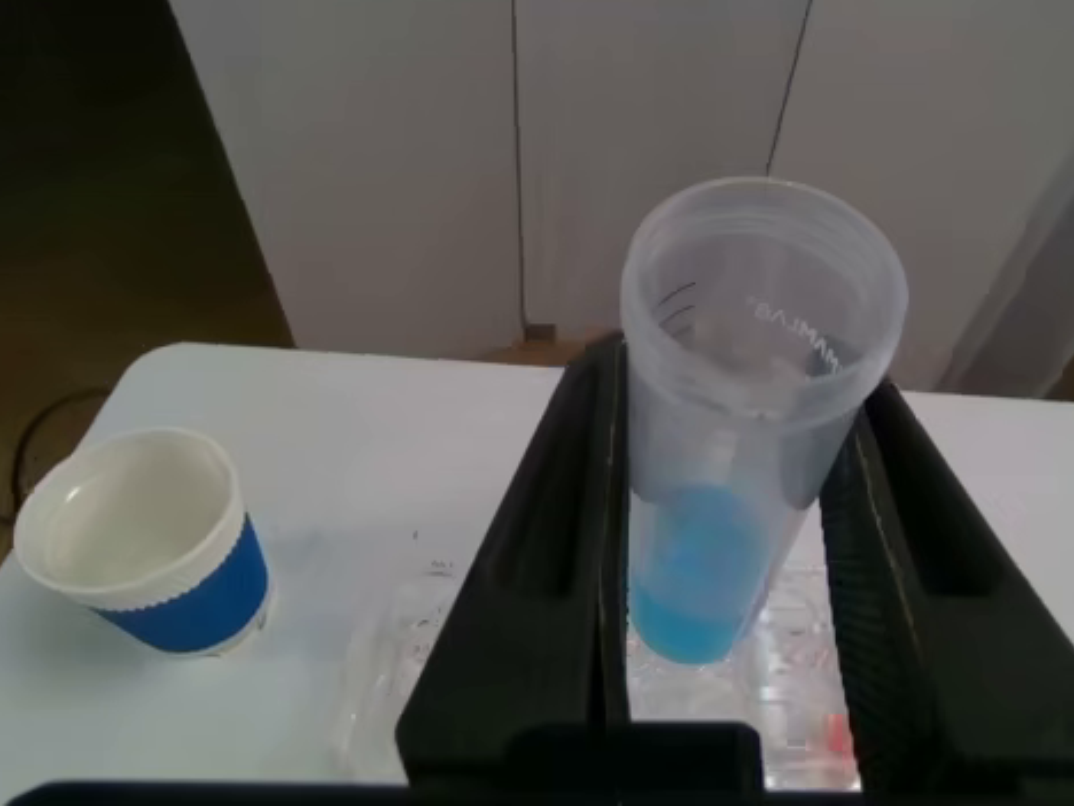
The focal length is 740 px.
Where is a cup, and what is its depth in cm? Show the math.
Location: (136, 533)
Endpoints: (54, 470), (270, 593)
Size in the image = sqrt((270 - 54)**2 + (593 - 470)**2) = 249 px
Physical size ~ 10.2 cm
Depth = focal length * physical size / size in the image = 740 * 10.2 / 249 = 30.3 cm
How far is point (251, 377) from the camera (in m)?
0.445
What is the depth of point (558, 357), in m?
1.442
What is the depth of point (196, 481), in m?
0.304
